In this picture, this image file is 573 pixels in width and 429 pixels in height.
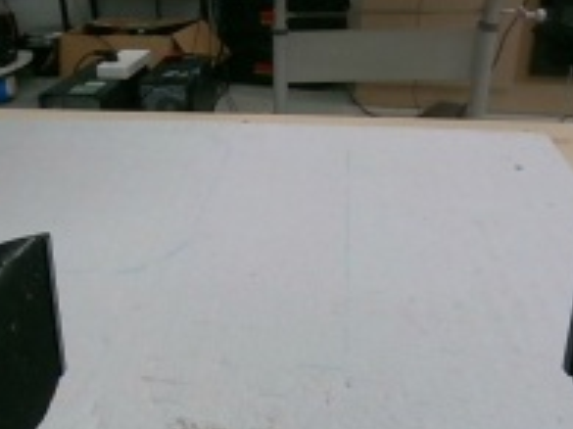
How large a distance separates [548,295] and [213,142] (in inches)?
9.03

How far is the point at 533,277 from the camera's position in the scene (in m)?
0.265

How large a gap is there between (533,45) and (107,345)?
2596 millimetres

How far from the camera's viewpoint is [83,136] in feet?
1.391

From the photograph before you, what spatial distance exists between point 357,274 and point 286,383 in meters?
0.074

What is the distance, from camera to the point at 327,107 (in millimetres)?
2699

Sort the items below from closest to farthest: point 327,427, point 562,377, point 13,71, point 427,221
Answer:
point 327,427
point 562,377
point 427,221
point 13,71

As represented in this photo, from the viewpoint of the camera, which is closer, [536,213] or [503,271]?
[503,271]

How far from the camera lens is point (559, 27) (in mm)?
2476

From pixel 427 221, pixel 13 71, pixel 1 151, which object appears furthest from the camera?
pixel 13 71

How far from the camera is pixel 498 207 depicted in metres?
0.324

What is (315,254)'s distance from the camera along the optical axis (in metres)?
0.281

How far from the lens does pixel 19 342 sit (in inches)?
3.28

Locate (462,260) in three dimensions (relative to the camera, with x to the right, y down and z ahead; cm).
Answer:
(7.5, 2.0, 27.8)

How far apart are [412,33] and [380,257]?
1.760 meters

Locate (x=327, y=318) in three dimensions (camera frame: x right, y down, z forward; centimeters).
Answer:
(1.5, 3.9, 23.7)

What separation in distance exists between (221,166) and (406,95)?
241.0 centimetres

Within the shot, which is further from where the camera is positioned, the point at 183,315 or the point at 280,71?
the point at 280,71

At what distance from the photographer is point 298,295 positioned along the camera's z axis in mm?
252

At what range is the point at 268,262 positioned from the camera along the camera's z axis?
27.3 centimetres

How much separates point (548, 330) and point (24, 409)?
197mm

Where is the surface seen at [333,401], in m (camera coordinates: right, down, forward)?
(0.014, 0.058, 0.198)

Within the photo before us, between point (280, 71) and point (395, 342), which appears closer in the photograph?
point (395, 342)
